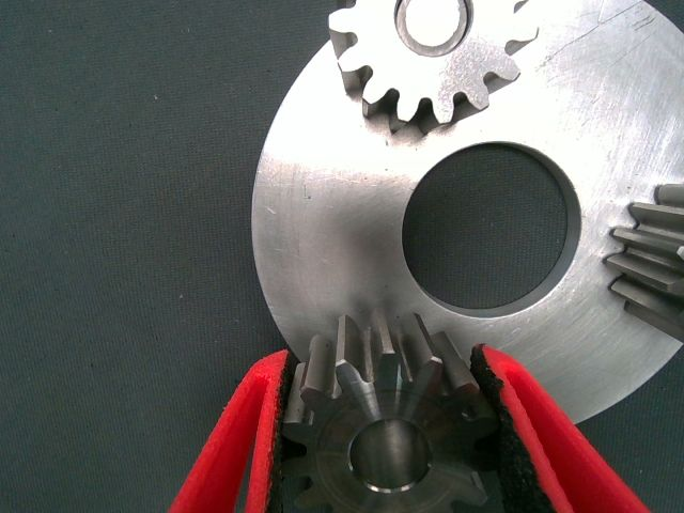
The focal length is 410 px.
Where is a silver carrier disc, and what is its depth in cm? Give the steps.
Position in the image: (320, 258)
Edges: (253, 210), (627, 210)
Apparent span = 627 - 253 = 374 px
Real span ≈ 10.5 cm
Distance = focal length * real span / apparent span = 410 * 10.5 / 374 = 11.5 cm
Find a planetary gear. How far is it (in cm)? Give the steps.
Position in the image: (387, 426)
Edges: (285, 413), (493, 413)
Apparent span = 493 - 285 = 208 px
Real span ≈ 4.0 cm
Distance = focal length * real span / apparent span = 410 * 4.0 / 208 = 7.9 cm
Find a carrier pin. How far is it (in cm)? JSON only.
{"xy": [433, 20], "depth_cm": 8.2}
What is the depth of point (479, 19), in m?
0.080
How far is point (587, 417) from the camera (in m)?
0.130
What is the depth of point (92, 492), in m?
0.147
